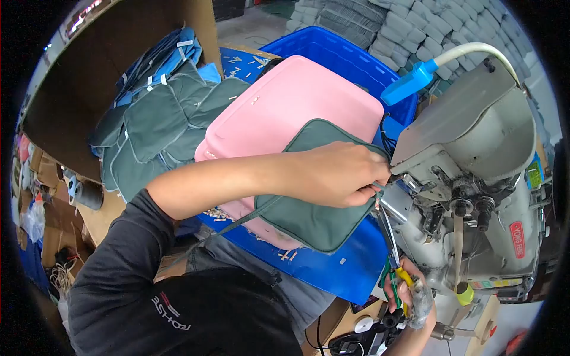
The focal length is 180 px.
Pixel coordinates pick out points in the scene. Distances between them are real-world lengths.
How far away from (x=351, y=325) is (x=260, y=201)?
2.281 ft

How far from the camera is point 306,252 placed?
38.5 centimetres

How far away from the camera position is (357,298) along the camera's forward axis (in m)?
0.360

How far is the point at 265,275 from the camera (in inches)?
17.13

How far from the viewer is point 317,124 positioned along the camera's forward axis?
0.311 meters

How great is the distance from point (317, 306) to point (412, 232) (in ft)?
1.199

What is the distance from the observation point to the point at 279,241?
33.8cm

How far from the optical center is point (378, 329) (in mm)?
532

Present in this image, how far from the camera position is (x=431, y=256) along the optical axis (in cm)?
27.0

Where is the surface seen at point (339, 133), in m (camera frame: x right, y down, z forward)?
(0.088, -0.092, 0.306)

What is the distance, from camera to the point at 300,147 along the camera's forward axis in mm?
286

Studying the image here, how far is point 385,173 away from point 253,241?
0.993 ft

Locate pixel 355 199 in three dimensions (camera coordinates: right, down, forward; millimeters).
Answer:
(83, 17, 220)

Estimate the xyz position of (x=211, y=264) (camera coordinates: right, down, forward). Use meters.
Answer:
(-0.201, 0.205, 0.409)

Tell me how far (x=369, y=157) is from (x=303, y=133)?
14.0 centimetres

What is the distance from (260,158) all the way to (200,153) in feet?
0.540

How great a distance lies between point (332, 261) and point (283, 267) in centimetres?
11.2

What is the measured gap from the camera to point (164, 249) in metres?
0.210
